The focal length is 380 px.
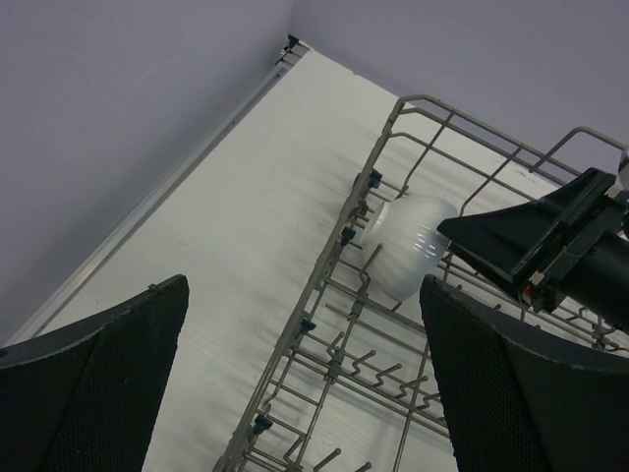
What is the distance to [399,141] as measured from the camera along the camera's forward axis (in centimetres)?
61.4

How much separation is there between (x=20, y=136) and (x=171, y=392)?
26.3 cm

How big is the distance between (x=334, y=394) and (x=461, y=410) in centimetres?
32.0

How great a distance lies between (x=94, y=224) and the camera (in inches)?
17.78

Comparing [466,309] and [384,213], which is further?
[384,213]

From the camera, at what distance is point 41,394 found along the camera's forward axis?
0.07m

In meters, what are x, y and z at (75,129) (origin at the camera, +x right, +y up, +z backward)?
(-0.232, 0.104, -0.357)

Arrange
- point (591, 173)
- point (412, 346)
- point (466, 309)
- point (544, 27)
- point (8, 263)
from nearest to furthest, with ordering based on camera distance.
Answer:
1. point (466, 309)
2. point (591, 173)
3. point (8, 263)
4. point (412, 346)
5. point (544, 27)

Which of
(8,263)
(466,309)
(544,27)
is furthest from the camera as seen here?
(544,27)

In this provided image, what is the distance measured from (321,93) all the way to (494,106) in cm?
28.2

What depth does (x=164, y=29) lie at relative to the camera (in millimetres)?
398

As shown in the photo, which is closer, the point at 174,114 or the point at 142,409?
the point at 142,409

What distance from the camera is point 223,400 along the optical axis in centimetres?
38.2

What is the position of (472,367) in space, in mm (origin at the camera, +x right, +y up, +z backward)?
(40, -34, -100)

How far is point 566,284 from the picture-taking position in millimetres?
277

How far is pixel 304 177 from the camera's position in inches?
21.34

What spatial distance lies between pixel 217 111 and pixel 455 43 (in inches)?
14.76

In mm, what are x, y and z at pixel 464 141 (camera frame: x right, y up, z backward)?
(245, 167, -651)

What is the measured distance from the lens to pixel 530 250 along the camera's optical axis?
0.27 metres

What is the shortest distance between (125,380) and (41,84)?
311 mm

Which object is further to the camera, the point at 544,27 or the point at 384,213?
the point at 544,27

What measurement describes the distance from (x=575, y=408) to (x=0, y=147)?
39.0 cm

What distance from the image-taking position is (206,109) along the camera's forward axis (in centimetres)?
55.7
